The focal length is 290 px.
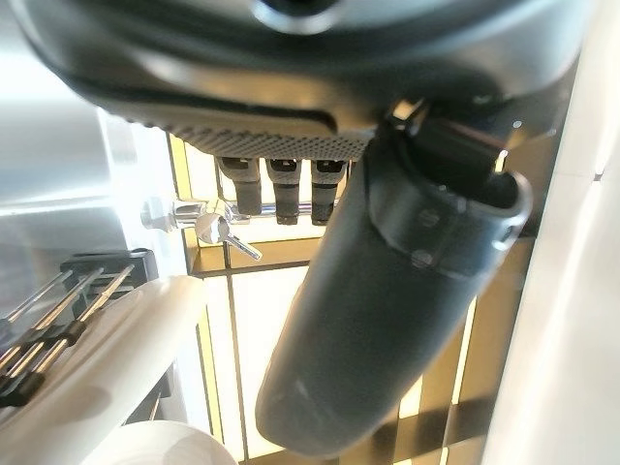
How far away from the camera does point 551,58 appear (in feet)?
0.139

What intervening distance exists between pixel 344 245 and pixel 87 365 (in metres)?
0.164

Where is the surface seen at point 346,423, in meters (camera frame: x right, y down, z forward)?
(0.006, 0.047, 0.077)

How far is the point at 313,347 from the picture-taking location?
70 mm

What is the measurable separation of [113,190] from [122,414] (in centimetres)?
32.1

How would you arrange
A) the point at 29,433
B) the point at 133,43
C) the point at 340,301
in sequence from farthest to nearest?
1. the point at 29,433
2. the point at 340,301
3. the point at 133,43

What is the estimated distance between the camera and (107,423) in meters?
0.134

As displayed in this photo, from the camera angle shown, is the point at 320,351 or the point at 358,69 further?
the point at 320,351

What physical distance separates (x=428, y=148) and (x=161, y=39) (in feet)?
0.147

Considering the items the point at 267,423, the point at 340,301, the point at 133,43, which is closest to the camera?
the point at 133,43

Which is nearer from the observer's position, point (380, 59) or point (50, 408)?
point (380, 59)

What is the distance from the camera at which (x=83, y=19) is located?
1.57 inches

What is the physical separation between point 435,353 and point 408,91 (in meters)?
0.055

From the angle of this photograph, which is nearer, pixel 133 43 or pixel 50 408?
pixel 133 43

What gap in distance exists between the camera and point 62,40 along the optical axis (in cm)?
4.2

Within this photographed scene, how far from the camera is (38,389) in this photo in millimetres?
157

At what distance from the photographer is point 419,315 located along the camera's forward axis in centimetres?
6.1

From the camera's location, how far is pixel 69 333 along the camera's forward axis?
0.202m

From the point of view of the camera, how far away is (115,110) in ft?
0.179

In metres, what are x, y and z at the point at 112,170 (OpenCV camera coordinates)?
(-0.258, -0.092, 0.363)

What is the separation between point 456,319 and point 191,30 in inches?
2.75

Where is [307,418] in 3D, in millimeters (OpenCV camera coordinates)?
(-4, 47, 80)
